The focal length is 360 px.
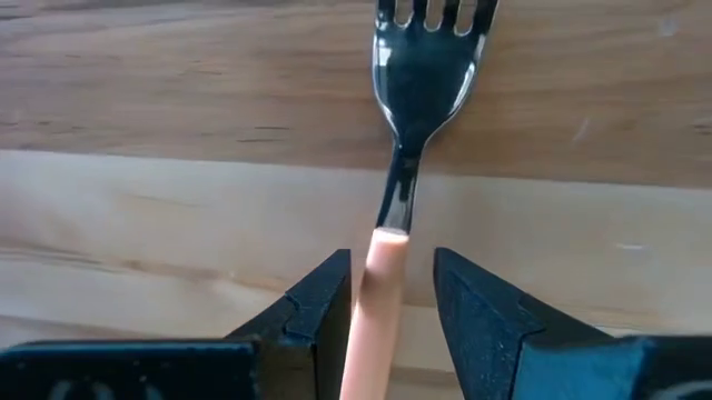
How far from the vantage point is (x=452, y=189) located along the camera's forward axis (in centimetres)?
10.0

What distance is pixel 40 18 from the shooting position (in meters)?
0.09

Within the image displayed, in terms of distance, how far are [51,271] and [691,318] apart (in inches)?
9.36

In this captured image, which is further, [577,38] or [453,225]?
[453,225]

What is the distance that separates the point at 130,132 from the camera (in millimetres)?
106

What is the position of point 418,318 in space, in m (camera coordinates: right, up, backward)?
(0.020, -0.043, -0.131)

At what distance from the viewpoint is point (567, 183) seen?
0.09 meters

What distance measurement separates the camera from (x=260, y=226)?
11.9 cm

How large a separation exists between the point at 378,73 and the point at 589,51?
0.05 m

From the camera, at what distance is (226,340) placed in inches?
1.38

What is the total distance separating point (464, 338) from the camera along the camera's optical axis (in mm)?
81

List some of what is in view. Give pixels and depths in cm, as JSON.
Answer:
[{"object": "fork", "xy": [403, 167], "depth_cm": 9.4}]

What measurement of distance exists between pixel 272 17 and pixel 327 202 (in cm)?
5.2

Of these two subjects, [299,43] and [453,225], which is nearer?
[299,43]

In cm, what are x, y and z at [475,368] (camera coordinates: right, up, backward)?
(2.4, -3.6, -7.6)

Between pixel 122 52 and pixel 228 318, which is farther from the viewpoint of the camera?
pixel 228 318

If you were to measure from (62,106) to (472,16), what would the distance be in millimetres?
116

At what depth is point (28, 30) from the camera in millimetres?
94
